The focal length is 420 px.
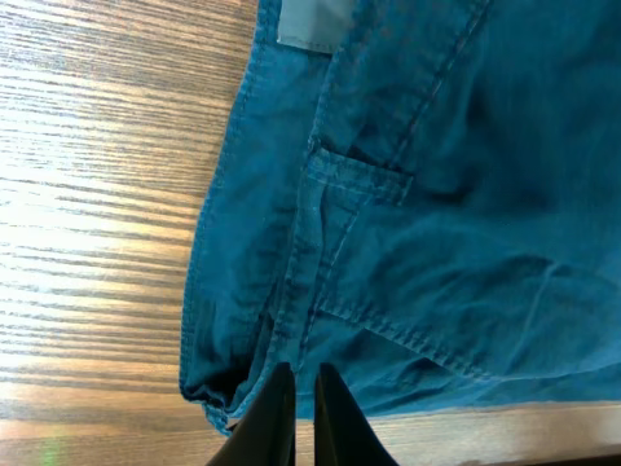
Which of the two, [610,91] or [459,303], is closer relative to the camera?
[610,91]

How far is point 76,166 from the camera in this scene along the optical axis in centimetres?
14.1

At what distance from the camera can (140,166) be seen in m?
0.146

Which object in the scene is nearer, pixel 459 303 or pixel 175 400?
pixel 459 303

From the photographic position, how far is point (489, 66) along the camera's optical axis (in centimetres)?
14.4

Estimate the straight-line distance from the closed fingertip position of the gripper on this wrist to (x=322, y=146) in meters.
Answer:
0.077

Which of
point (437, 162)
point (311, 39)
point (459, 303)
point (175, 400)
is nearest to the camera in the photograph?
point (311, 39)

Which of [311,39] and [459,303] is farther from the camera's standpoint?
[459,303]

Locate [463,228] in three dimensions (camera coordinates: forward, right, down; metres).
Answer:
(0.166, 0.061, -0.002)

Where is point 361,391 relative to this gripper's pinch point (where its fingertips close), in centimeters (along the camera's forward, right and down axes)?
(10.8, 2.6, 4.3)

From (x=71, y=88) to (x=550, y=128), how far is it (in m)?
0.166

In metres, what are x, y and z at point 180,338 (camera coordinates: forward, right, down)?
(0.195, -0.061, 0.049)

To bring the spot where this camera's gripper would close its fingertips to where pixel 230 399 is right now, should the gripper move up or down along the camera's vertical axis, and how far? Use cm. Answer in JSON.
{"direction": "down", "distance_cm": 3.9}

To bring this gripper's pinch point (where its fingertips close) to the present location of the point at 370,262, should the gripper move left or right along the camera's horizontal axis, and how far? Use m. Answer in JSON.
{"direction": "right", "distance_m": 0.026}

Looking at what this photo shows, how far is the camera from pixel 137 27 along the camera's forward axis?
4.86 inches

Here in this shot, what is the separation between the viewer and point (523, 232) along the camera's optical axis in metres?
0.168

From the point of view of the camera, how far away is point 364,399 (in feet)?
0.678

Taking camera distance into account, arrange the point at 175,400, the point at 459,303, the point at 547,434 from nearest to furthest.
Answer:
the point at 459,303, the point at 175,400, the point at 547,434

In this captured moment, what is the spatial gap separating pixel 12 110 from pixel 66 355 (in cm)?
11.0

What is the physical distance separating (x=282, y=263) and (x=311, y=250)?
15 millimetres

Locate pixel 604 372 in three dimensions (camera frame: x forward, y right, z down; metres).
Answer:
(0.288, 0.204, 0.096)

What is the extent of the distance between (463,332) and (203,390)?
0.389 ft

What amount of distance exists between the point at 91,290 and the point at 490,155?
0.165m

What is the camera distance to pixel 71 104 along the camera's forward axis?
0.131m

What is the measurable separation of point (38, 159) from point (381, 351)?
154 millimetres

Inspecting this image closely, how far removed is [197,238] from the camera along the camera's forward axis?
0.165 metres

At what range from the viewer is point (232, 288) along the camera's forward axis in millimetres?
176
